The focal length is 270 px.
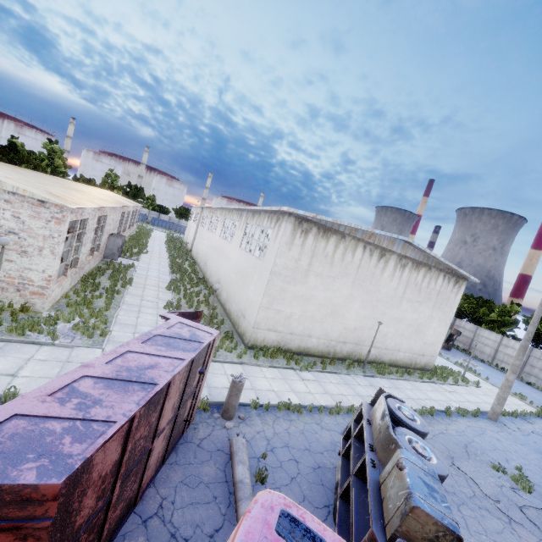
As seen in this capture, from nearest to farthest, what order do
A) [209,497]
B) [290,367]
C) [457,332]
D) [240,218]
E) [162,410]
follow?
[162,410]
[209,497]
[290,367]
[240,218]
[457,332]

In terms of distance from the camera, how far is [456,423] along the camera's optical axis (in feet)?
47.1

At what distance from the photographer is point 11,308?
39.1ft

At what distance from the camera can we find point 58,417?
369 cm

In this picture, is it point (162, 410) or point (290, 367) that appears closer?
point (162, 410)

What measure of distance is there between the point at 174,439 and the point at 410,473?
5750mm

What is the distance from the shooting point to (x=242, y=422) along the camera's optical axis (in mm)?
9414

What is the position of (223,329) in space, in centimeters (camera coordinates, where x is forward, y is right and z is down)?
(1727, -299, 370)

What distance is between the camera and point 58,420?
3.67 metres

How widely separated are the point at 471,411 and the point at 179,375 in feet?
61.1

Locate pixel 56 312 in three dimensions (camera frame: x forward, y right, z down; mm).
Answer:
(11867, -9401, 1836)

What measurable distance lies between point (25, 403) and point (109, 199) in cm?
2922

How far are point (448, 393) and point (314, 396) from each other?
39.1 ft

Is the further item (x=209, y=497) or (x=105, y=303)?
(x=105, y=303)

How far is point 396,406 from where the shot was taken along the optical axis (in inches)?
316

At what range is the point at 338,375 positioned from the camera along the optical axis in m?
15.7

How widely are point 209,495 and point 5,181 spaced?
13514mm

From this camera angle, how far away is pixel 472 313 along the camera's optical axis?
37062 millimetres

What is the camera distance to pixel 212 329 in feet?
27.2

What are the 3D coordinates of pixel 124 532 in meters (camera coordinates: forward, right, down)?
(5.28, -2.86, 5.09)

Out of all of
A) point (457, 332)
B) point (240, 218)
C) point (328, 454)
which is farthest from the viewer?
point (457, 332)

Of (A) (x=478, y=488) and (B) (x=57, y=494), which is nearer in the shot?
(B) (x=57, y=494)

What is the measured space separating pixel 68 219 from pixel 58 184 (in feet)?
34.9
